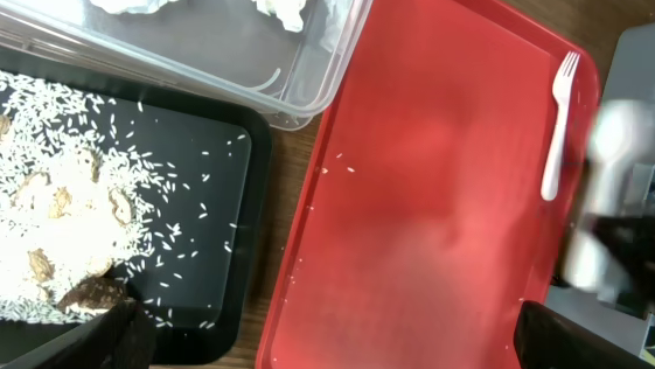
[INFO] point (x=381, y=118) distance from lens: 34.0 cm.
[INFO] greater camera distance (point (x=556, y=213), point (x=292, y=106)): Point (x=556, y=213).
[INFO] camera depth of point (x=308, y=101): 30.9 cm.
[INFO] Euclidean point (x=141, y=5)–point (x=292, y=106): 12.4 cm.
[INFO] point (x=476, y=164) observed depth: 37.9 cm.
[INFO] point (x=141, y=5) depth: 25.9 cm.
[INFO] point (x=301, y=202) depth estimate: 31.6 cm.
